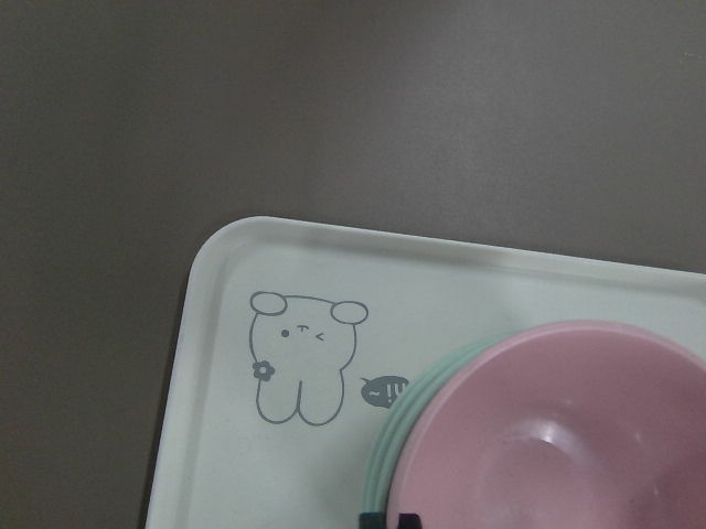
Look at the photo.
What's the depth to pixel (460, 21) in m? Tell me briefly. About 0.315m.
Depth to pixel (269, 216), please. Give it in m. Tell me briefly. Looks like 0.270m.
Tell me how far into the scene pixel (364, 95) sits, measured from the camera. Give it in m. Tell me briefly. Maybe 0.294m.
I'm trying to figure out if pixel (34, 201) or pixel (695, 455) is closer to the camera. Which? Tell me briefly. That would be pixel (695, 455).
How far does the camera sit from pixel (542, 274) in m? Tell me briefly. Looks like 0.280m.
